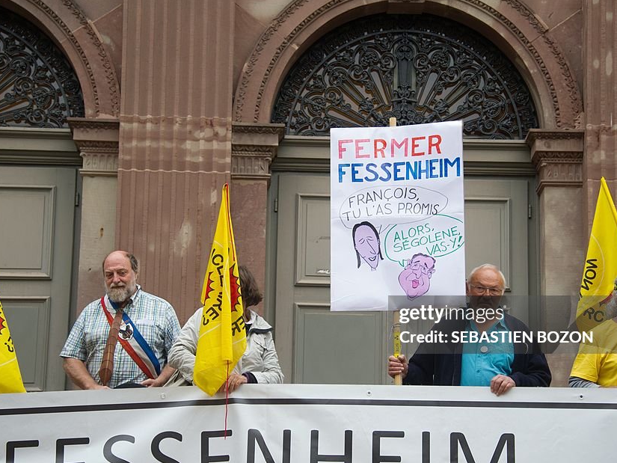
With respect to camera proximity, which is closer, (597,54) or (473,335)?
(473,335)

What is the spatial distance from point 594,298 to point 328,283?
11.1 ft

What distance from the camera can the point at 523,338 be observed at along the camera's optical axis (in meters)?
5.54

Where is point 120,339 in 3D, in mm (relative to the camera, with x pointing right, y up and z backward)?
(-1160, -663, -6192)

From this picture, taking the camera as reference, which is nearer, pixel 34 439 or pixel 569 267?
pixel 34 439

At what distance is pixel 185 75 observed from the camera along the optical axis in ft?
28.8

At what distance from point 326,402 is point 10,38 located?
5.61m

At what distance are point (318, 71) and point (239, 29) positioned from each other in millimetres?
822

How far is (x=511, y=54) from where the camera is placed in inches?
360

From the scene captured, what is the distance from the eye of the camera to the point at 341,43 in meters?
9.35

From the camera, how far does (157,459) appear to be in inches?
206

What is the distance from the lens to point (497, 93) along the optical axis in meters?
9.26

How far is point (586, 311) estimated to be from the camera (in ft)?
19.0

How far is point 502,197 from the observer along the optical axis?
9158 mm

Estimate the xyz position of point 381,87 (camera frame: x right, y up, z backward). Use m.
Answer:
(0.68, 1.32, -9.27)

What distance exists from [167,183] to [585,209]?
3590 mm

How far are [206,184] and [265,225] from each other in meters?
0.63

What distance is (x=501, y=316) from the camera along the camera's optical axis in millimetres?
5593

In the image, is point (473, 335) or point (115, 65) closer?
point (473, 335)

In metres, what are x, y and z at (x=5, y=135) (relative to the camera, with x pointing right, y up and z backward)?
(-2.73, 0.87, -9.08)

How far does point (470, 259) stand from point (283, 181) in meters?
1.83
